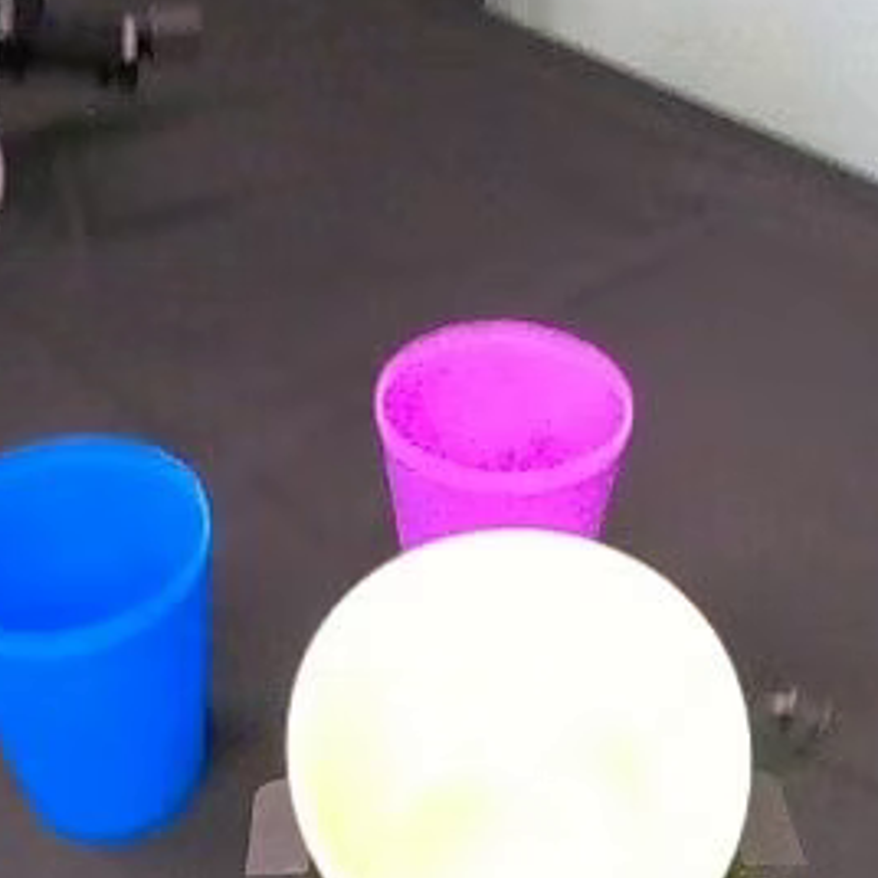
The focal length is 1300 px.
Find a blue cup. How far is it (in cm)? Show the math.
Pixel: (63, 558)
Edge pixels: (62, 440), (62, 833)
Apparent span = 833 - 440 = 393 px
True span: about 9.4 cm
Distance from the camera = focal length * true span / apparent span = 1300 * 9.4 / 393 = 31.1 cm
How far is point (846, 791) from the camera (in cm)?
32.7
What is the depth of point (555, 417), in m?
0.35
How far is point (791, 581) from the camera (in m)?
0.39
